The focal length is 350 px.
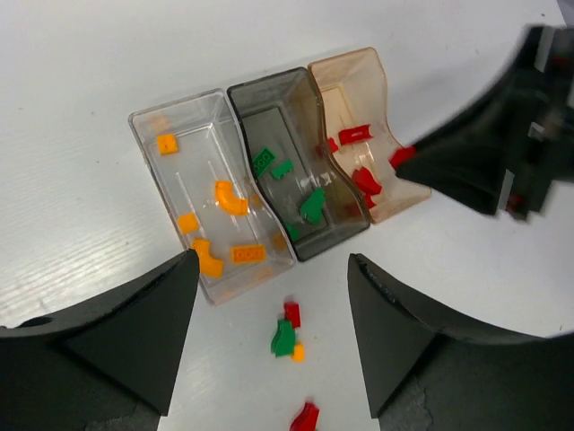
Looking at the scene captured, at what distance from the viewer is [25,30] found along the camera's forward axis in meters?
0.30

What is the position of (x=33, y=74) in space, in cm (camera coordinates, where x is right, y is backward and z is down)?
(-21.8, -30.0, -12.3)

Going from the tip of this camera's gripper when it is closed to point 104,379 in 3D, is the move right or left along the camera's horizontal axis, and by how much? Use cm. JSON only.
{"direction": "left", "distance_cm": 3.3}

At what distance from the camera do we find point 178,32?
0.35 meters

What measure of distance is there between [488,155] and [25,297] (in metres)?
0.36

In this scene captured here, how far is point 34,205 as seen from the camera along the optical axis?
29.2 centimetres

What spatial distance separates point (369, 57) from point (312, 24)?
0.09 meters

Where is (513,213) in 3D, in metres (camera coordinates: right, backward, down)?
(0.150, -0.229, -0.003)

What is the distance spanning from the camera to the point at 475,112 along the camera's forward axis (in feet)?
0.75

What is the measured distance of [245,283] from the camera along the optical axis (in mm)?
340

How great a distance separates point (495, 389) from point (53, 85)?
14.69 inches

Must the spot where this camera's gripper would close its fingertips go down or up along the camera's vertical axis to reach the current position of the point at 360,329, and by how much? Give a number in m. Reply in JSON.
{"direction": "down", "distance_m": 0.022}

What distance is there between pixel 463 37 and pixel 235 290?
0.45m

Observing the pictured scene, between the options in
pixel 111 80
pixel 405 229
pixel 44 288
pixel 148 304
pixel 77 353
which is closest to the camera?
pixel 77 353

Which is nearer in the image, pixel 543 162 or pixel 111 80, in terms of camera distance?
pixel 543 162

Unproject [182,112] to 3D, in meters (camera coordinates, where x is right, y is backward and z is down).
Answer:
(-0.088, -0.297, -0.089)

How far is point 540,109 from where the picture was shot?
16.9cm

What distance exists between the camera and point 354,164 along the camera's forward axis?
39.8cm

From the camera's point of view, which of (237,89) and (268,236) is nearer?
(237,89)

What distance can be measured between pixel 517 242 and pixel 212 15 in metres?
0.48

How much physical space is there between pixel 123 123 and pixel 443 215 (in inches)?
14.77

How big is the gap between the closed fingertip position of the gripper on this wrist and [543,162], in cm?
16.3

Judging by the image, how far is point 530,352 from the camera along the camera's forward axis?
42mm

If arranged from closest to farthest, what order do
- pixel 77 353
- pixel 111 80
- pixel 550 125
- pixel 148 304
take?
pixel 77 353 → pixel 148 304 → pixel 550 125 → pixel 111 80

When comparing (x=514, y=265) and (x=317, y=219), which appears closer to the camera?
(x=317, y=219)

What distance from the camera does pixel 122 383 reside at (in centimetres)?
8.2

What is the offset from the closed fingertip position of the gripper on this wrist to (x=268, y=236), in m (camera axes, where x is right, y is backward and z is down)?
(-0.011, -0.206, 0.001)
